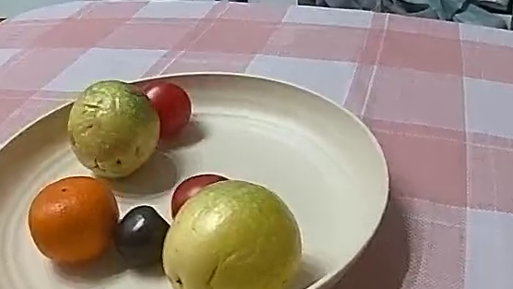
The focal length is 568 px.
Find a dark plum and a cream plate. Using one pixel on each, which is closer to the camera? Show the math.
Dark plum: at (141, 235), depth ≈ 22.7 cm
Cream plate: at (313, 151), depth ≈ 28.1 cm
Compare the depths: 22.7 < 28.1
Closer: dark plum
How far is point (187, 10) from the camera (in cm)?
49.5
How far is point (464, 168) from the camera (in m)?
0.276
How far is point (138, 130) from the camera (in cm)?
26.0
